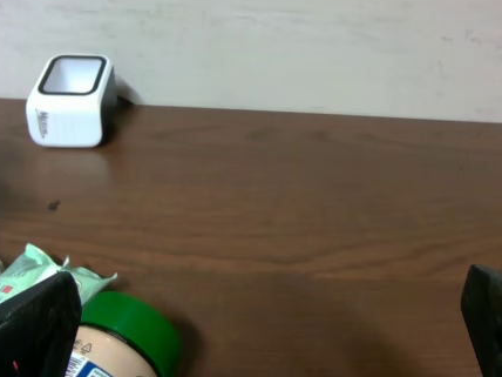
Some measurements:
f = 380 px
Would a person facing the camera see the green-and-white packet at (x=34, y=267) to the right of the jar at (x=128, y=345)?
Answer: Yes
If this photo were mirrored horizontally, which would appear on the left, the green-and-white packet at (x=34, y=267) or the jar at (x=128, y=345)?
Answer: The jar
